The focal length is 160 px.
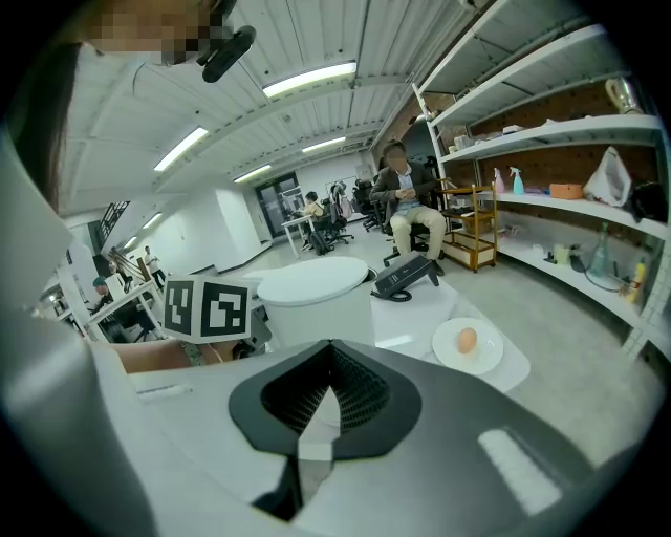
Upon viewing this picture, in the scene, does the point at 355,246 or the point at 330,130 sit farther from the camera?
the point at 330,130

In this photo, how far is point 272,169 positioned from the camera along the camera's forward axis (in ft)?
14.031

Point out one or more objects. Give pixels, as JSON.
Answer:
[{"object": "trash can", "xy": [315, 299]}]

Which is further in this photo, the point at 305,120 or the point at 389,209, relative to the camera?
the point at 305,120

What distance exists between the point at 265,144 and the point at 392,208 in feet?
12.060

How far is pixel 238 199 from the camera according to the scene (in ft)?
14.427

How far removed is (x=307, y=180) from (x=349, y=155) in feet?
5.119

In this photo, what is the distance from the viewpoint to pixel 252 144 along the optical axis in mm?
2930

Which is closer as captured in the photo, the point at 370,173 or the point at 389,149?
the point at 389,149

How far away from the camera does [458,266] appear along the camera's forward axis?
1.240 meters

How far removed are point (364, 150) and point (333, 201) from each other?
3.029 m

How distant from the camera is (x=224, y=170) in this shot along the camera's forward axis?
3595 millimetres

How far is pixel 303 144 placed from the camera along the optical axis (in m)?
3.666

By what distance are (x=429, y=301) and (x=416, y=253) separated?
0.584 feet

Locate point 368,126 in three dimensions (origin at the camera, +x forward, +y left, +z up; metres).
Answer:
(3.431, -0.969, 3.742)

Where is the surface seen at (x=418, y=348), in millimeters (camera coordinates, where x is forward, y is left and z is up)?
(297, -187, -181)

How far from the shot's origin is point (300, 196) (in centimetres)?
484.6

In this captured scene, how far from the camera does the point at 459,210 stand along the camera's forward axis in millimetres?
1288
